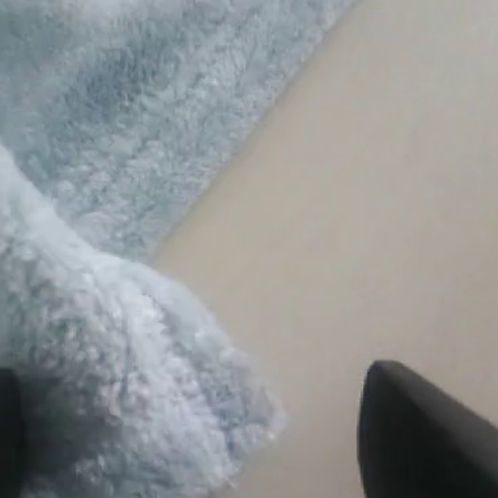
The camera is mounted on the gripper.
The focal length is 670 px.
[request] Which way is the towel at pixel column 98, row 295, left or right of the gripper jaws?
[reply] The towel at pixel column 98, row 295 is positioned to the gripper's left.
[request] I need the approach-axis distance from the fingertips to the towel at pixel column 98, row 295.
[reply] Projected onto the approach axis, the distance from the fingertips to the towel at pixel column 98, row 295 comes to 0.7 cm.
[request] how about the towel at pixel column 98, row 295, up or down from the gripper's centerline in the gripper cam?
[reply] To point right at the towel at pixel column 98, row 295, the image-frame shift for the gripper is up.
